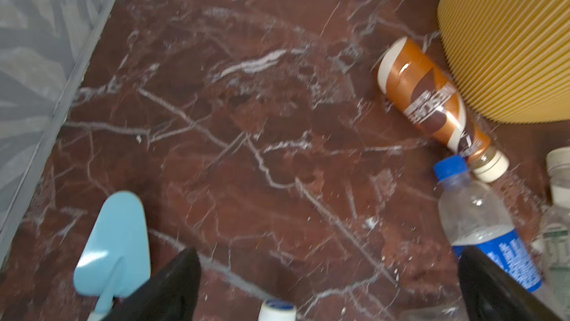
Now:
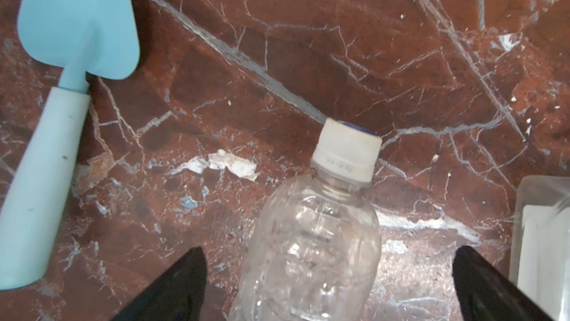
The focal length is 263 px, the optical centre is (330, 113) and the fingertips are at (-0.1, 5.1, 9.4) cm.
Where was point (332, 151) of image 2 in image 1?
out of view
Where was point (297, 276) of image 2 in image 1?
out of view
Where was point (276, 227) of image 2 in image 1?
out of view
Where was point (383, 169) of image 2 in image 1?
out of view
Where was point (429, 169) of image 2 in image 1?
[340, 320]
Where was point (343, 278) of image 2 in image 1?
out of view
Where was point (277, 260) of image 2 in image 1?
out of view
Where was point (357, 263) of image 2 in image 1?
out of view
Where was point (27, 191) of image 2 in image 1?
out of view
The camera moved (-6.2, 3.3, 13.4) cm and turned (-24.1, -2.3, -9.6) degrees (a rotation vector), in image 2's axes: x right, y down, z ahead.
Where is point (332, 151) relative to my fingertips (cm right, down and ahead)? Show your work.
Same point in image 1: out of view, so can't triangulate
Depth by eye ≈ 12.0 cm
Right of the camera = (x − centre x) × depth / focal length = (332 − 330) × 12.0 / 263 = 0.1 cm
Down from the camera = (y − centre y) × depth / focal length = (151 − 113) × 12.0 / 263 = 1.7 cm
Offset = (right, down, depth) − fingertips = (0.1, 1.7, 12.0) − (-0.1, 5.1, 9.4) = (0.2, -3.4, 2.6) cm
Between the fingers? no
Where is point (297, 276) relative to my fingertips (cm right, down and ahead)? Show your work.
Same point in image 1: out of view, so can't triangulate
Depth by eye ≈ 10.9 cm
Right of the camera ≈ -1.4 cm
Down from the camera ≈ 6.3 cm
Offset = (right, down, depth) − fingertips = (-1.4, 6.3, 10.9) − (-0.1, 5.1, 9.4) = (-1.3, 1.2, 1.5) cm
Between the fingers? maybe
